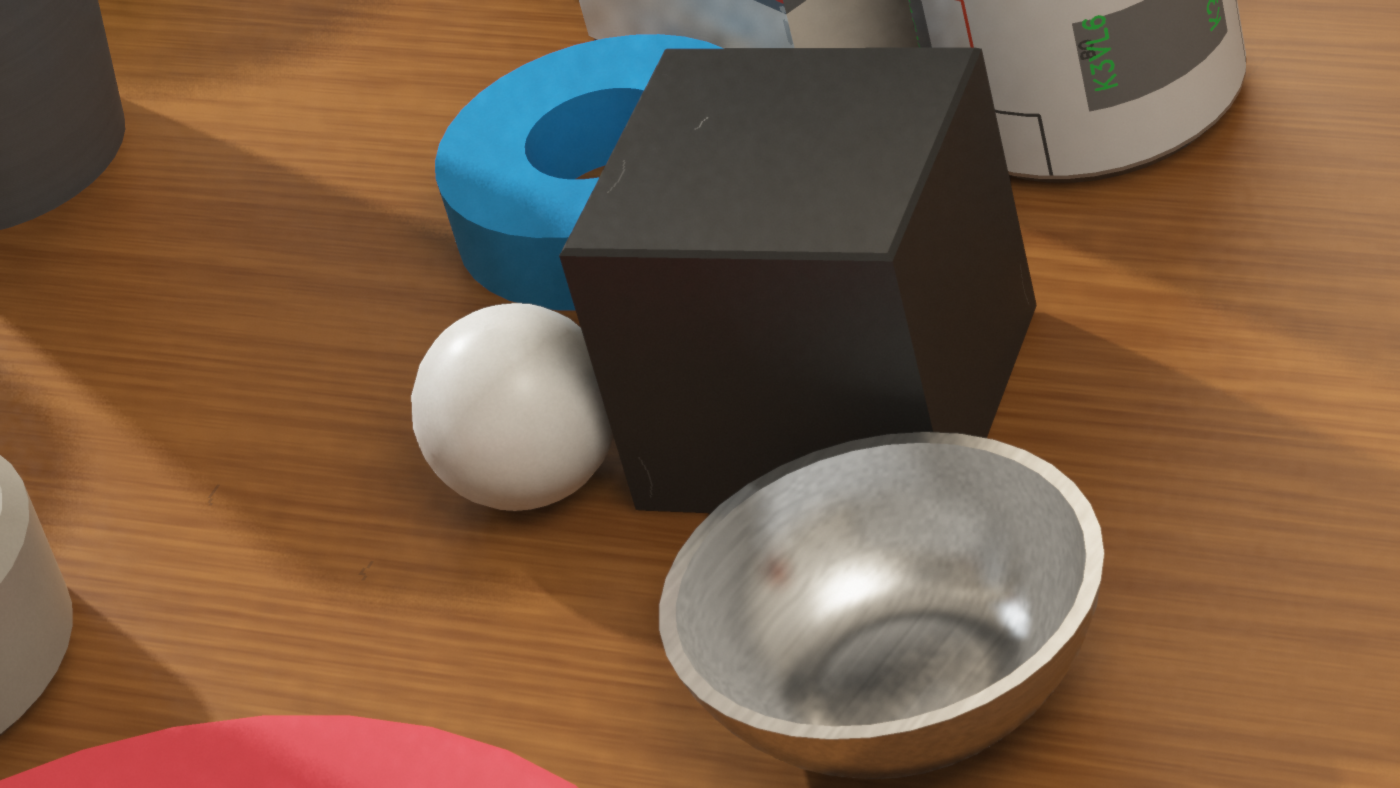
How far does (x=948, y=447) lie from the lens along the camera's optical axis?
2.459 feet

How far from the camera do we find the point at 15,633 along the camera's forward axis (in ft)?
2.56

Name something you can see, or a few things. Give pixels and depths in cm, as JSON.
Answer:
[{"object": "bowl", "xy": [885, 602], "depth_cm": 75.6}, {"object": "block", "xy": [797, 262], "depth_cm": 74.3}]

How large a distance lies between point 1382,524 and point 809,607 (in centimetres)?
10.5

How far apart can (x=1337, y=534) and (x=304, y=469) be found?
0.693ft

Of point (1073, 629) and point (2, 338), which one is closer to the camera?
point (1073, 629)

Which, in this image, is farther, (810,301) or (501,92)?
(501,92)

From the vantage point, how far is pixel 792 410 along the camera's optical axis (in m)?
0.77

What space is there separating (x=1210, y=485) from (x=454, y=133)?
0.20m

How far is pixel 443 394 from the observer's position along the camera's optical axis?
2.574 ft

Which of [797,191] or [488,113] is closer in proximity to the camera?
[797,191]

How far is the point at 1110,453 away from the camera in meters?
0.78

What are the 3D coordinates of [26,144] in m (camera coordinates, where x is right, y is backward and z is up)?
(-0.148, -0.912, 0.055)

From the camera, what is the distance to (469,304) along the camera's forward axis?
33.99 inches

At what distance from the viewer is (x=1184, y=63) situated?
0.83m

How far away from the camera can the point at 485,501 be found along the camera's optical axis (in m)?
0.79

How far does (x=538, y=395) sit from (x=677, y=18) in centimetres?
14.3

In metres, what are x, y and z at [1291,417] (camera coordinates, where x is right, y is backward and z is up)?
(0.111, -0.778, -0.004)
